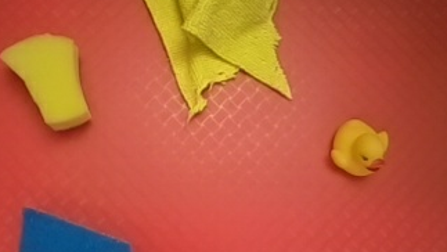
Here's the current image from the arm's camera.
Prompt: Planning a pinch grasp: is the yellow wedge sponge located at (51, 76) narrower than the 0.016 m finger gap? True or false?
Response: false

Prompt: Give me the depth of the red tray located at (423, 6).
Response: 0.296 m

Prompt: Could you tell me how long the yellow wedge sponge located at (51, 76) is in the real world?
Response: 0.057 m

